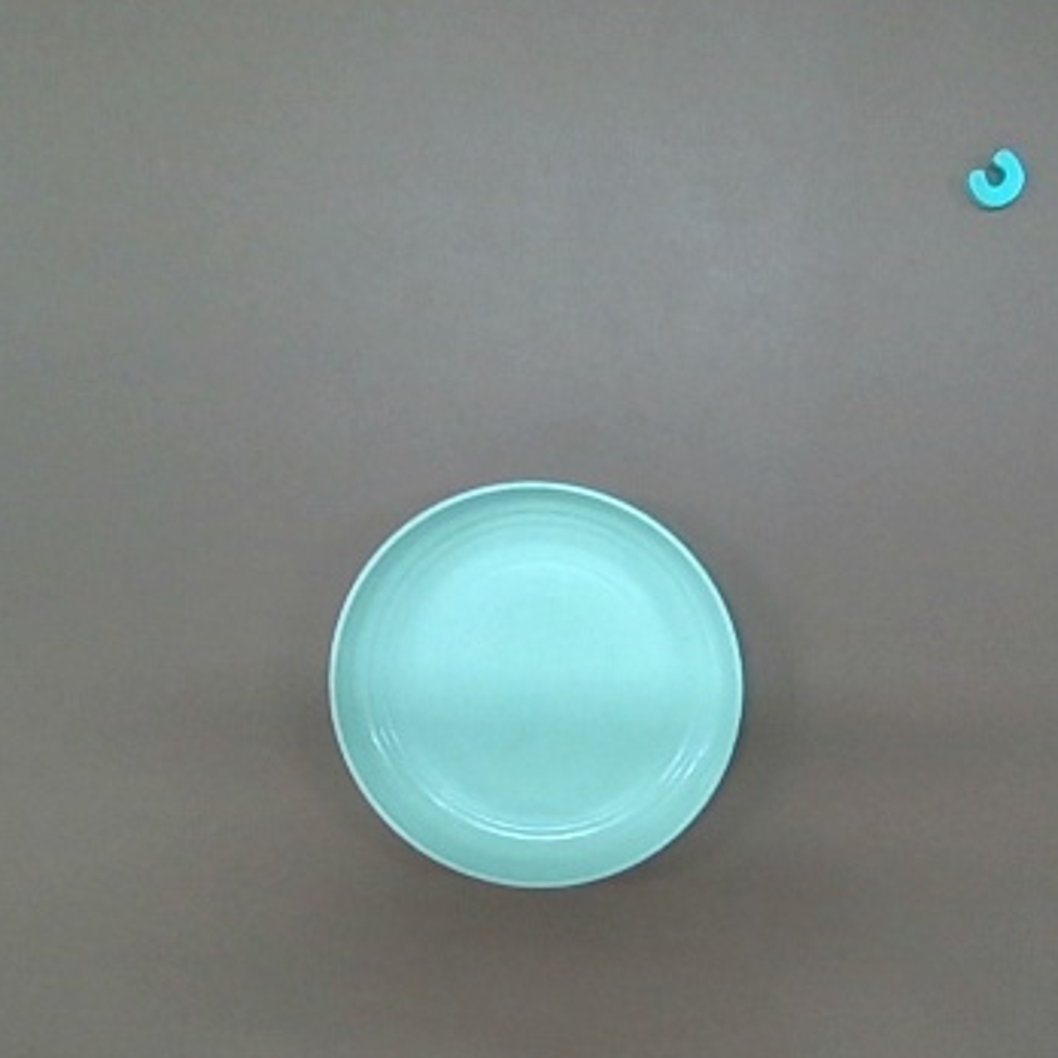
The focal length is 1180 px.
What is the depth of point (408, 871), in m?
0.61
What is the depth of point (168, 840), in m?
0.60
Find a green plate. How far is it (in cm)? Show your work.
Position in the image: (539, 676)
Opposite edges: (329, 684), (740, 684)
Size in the image = 740 − 329 = 411 px
Real size ≈ 19.7 cm
Distance = focal length × real size / size in the image = 1180 × 19.7 / 411 = 56.6 cm
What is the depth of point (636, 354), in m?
0.56
